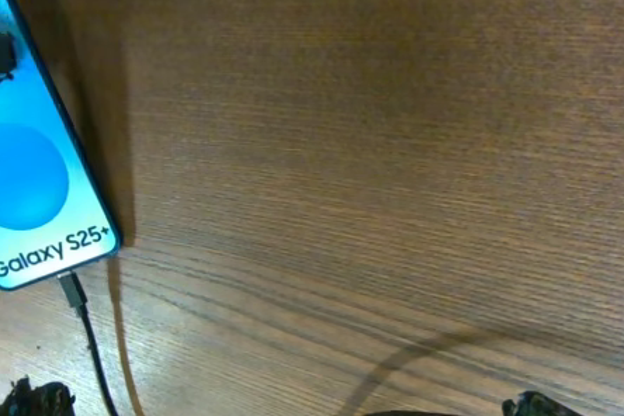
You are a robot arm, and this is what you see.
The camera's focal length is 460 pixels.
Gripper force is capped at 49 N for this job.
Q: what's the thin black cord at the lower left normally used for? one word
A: Charging
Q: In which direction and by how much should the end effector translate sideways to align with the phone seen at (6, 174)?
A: 6.1 inches left
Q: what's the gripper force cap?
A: The gripper force is capped at 49 N.
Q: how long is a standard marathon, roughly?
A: about 42.2 km
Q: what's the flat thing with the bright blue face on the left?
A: a smartphone
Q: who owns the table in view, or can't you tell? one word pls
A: Unknown
